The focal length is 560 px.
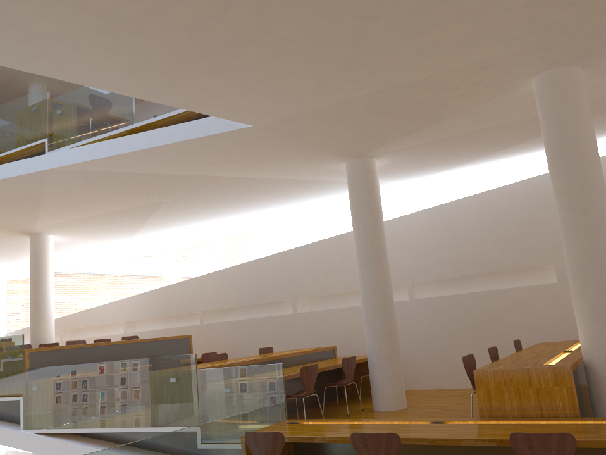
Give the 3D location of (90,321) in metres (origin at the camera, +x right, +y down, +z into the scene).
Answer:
(-4.85, 2.13, 12.85)

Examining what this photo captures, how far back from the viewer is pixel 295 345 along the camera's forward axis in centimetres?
990

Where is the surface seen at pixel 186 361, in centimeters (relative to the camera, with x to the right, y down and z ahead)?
(-129, 149, 624)

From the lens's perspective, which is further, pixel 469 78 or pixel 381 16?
pixel 469 78

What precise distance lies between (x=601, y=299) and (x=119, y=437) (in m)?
5.57

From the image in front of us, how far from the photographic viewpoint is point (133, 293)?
12.4 metres

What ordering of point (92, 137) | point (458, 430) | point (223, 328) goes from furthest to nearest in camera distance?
point (223, 328)
point (92, 137)
point (458, 430)

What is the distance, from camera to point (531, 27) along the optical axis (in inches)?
167

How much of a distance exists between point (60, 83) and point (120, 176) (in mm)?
5006

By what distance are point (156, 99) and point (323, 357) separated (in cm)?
497

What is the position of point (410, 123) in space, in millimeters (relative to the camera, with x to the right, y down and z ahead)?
(1197, -1165, 6246)

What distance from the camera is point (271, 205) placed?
984cm

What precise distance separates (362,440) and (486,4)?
10.4 ft

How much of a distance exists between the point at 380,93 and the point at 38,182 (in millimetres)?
5363

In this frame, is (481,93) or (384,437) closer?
(384,437)

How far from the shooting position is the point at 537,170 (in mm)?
8165

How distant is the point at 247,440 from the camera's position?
4.55 m

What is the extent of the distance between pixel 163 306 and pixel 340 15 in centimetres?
900

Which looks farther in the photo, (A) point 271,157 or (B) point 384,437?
(A) point 271,157

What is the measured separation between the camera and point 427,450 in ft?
15.7

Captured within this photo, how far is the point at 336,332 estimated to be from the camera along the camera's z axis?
374 inches

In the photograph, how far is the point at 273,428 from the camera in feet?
16.8

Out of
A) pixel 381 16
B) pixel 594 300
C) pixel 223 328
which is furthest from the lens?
pixel 223 328
